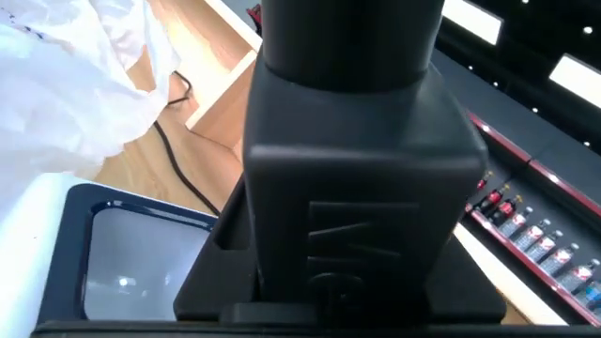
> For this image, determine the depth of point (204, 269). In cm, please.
Around 7.2 cm.
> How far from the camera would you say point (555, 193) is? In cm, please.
Around 150.3 cm.
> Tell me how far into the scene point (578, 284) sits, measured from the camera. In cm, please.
Around 138.6 cm.
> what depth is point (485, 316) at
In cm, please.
Around 6.5 cm.
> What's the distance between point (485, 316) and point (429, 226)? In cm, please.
Around 2.8 cm.
